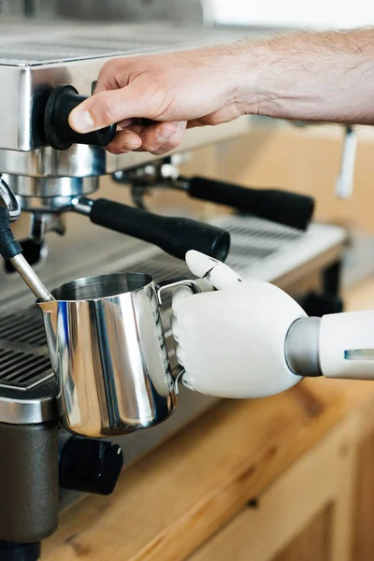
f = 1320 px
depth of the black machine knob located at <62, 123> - 95.9 centimeters
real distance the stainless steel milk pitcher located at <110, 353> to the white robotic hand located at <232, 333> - 8.8 centimeters
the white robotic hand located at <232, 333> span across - 9.3 centimeters
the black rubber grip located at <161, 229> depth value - 106.1 centimeters
